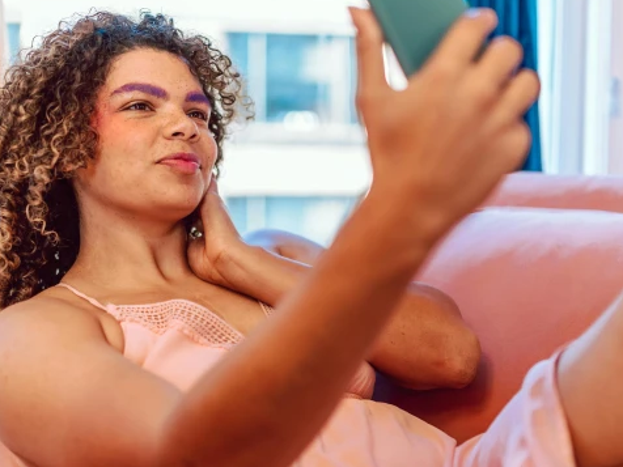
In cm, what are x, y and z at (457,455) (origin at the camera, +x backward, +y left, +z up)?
(-134, -21, -33)

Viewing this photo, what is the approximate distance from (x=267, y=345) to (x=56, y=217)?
38.2 inches

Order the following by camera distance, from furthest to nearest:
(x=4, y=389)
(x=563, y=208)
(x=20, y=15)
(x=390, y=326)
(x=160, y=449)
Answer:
1. (x=20, y=15)
2. (x=563, y=208)
3. (x=390, y=326)
4. (x=4, y=389)
5. (x=160, y=449)

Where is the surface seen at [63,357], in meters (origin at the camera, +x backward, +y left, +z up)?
(-1.05, 0.28, -0.14)

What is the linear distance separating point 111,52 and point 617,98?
1.97 m

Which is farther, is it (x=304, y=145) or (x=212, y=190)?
(x=304, y=145)

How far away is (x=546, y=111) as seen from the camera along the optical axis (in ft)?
10.0

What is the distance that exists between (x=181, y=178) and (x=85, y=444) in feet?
1.96

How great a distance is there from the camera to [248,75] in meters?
3.02

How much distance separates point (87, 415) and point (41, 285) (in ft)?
2.13

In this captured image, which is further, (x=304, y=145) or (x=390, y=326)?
(x=304, y=145)

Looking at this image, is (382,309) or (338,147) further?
(338,147)

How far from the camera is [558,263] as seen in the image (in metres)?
1.48

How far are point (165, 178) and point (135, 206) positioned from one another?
66 mm

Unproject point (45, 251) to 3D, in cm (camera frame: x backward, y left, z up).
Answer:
(-155, 44, -3)

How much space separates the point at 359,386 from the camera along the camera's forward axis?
1433 mm

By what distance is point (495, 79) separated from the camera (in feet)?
2.00

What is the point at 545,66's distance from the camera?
10.1 feet

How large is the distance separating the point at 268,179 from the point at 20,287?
62.9 inches

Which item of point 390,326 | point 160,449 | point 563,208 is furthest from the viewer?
point 563,208

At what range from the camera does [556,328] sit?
1438 millimetres

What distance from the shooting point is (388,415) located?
1.40m

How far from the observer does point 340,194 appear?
123 inches
